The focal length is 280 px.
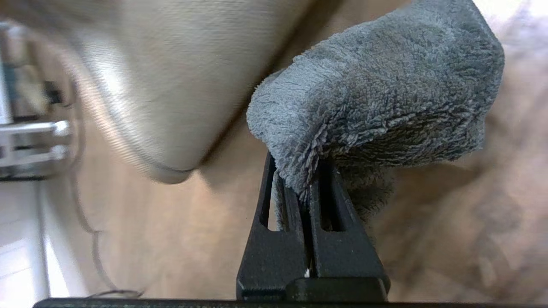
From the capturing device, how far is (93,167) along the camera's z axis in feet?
2.733

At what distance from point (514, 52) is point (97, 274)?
4.001 ft

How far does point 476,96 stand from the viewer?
0.130 m

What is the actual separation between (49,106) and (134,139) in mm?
1244

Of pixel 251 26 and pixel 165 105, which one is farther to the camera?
pixel 165 105

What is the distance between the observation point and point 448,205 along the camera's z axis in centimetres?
20.4

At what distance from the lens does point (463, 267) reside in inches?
8.07

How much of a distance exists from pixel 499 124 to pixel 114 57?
285 mm

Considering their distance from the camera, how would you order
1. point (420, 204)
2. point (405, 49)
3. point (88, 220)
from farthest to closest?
point (88, 220)
point (420, 204)
point (405, 49)

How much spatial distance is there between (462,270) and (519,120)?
0.114 meters

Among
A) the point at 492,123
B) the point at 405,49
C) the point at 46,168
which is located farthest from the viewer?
the point at 46,168

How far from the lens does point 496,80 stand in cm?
13.2

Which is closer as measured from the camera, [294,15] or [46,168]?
[294,15]

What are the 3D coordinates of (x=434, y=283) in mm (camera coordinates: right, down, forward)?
(127, 102, 220)

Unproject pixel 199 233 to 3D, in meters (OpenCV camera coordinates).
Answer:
(-0.116, 0.118, 0.423)

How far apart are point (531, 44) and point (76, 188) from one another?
1263mm

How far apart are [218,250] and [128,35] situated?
0.972 feet

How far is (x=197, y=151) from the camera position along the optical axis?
0.985ft

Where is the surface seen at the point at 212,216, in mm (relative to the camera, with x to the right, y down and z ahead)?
(-89, 85, 391)

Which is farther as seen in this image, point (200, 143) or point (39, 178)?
point (39, 178)

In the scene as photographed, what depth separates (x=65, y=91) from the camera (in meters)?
0.984

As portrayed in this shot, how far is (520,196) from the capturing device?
0.580 feet

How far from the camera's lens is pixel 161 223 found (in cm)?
51.8
